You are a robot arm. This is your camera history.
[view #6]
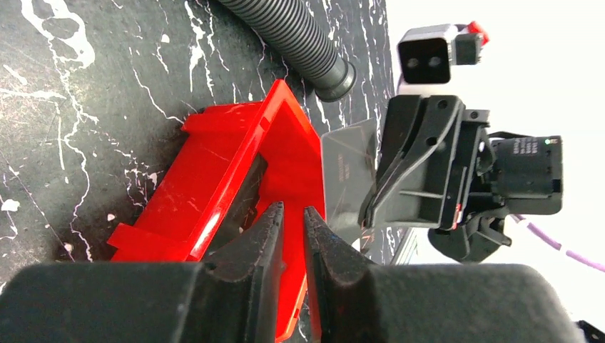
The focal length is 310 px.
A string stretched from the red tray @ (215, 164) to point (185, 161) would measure 1.4 inches.
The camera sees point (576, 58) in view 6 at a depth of 18.7 inches.
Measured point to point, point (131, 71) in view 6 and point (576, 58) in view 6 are 24.4 inches apart.
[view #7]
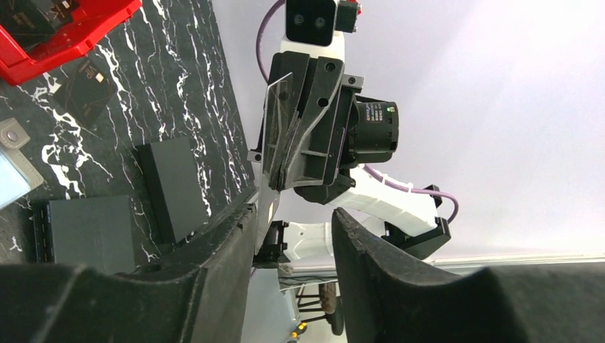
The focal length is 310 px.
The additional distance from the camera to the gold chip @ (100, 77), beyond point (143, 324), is 14.2 inches.
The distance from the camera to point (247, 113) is 33.1 inches.
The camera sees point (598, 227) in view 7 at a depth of 29.8 inches.
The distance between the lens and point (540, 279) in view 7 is 1.3 inches.
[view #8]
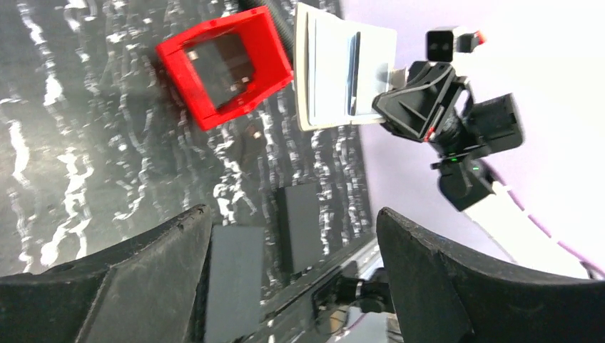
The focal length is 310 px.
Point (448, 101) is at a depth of 15.1 inches.
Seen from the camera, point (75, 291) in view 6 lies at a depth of 1.2 inches.
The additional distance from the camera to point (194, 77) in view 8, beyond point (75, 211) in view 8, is 3.2 inches.
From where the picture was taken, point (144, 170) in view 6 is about 8.2 inches away.
